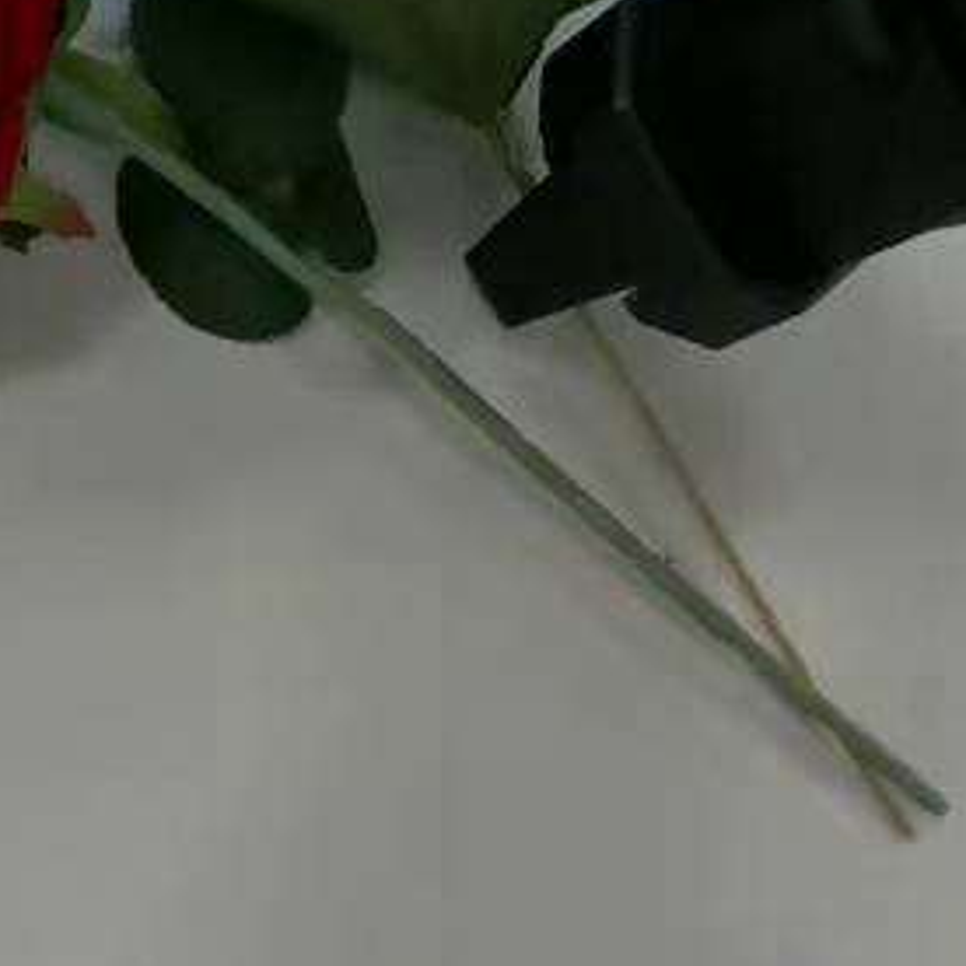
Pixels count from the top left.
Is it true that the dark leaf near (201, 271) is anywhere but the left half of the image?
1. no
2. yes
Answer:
1
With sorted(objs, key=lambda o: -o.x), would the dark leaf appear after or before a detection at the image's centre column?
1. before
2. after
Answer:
2
